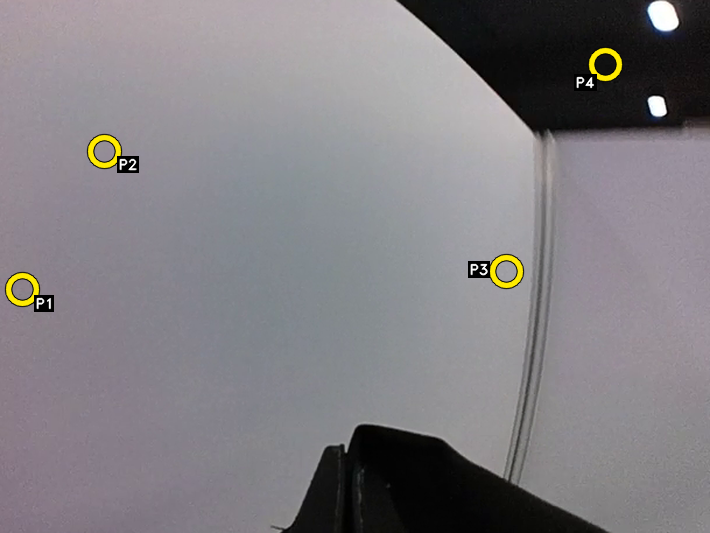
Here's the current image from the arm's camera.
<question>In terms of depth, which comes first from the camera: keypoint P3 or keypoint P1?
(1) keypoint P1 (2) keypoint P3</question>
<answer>(1) keypoint P1</answer>
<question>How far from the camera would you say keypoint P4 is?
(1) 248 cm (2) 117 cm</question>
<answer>(1) 248 cm</answer>
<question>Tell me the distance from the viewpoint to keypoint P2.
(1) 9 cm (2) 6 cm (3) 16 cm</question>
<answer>(3) 16 cm</answer>
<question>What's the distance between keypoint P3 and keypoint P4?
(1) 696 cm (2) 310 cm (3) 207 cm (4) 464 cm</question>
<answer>(2) 310 cm</answer>
